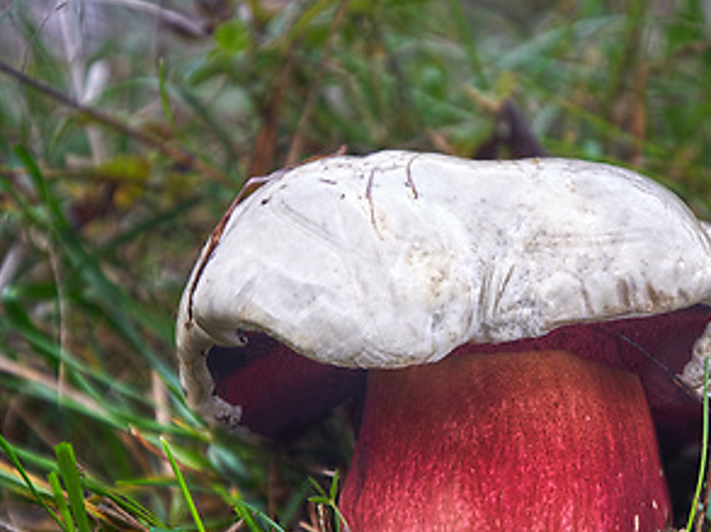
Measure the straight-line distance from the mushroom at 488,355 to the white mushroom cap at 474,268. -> 5.1 centimetres
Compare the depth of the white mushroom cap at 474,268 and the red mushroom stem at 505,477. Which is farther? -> The red mushroom stem
